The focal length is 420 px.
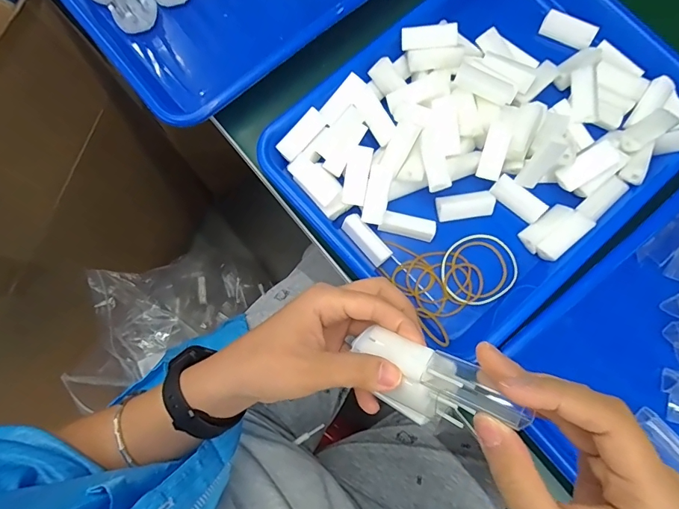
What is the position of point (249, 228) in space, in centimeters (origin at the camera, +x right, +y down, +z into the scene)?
(-22.1, -6.4, 103.8)

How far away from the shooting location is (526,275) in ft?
1.140

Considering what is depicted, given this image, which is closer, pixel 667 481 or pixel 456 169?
pixel 667 481

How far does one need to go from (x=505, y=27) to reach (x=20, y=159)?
1.849 feet

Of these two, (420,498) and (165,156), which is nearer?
(420,498)

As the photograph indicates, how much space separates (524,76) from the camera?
13.68 inches

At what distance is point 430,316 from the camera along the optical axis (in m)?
0.338

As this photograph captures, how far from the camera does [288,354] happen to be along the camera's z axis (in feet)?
0.793

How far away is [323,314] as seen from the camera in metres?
0.260

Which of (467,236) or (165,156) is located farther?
(165,156)

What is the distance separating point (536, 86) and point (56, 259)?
25.13 inches

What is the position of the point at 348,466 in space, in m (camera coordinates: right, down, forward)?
(0.011, 0.256, 0.508)

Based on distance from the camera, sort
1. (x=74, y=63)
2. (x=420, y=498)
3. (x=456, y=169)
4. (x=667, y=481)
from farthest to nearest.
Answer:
1. (x=74, y=63)
2. (x=420, y=498)
3. (x=456, y=169)
4. (x=667, y=481)

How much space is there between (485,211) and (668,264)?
0.149m

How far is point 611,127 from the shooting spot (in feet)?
1.184

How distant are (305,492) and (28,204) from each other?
0.484 meters

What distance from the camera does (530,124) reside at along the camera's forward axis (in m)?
0.332

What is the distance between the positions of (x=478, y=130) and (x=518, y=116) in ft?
0.111

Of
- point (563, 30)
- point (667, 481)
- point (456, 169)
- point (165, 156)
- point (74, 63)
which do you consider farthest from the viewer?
point (165, 156)

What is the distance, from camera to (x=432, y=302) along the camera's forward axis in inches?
13.41

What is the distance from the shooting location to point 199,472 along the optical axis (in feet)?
0.834

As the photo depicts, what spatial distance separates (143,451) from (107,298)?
49.9cm

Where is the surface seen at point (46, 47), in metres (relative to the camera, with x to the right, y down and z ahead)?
(-0.345, -0.245, 0.495)
